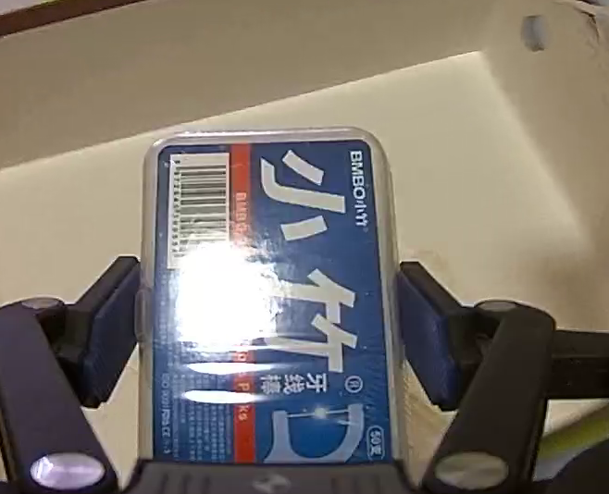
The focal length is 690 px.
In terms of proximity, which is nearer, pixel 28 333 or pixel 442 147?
pixel 28 333

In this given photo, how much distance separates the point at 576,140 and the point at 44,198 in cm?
29.6

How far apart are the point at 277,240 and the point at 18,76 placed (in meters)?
0.245

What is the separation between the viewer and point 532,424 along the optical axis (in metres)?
0.075

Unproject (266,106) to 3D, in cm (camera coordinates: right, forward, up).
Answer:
(-2.3, 40.4, 8.3)

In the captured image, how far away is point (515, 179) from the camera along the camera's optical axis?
1.263 ft

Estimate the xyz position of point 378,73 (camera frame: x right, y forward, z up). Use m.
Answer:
(0.046, 0.413, 0.105)

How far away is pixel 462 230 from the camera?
37.1 cm

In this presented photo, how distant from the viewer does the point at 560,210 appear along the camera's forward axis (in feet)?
1.233

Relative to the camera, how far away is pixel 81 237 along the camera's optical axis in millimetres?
364

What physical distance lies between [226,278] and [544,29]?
0.282 meters

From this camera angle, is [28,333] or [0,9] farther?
[0,9]

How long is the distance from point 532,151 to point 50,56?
0.275 metres

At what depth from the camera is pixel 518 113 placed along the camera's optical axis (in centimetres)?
40.1

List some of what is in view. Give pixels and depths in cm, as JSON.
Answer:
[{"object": "blue floss-pick case", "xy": [272, 257], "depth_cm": 13.4}, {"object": "open white box", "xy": [193, 81], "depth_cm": 36.8}]

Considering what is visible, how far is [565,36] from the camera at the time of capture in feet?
1.073

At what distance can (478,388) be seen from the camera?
0.274 ft

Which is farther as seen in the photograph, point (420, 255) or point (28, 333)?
point (420, 255)
